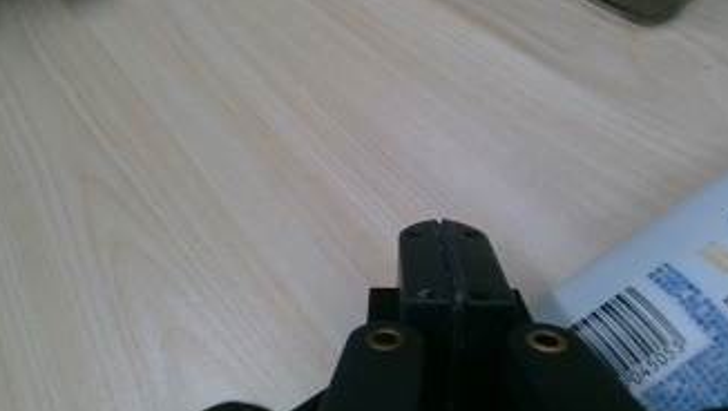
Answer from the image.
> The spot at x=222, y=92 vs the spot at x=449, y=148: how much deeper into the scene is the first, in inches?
1.6 in, approximately.
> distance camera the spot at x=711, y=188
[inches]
The camera is 4.8 in from the spot at x=711, y=188.
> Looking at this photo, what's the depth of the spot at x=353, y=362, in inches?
The depth is 2.5 in.
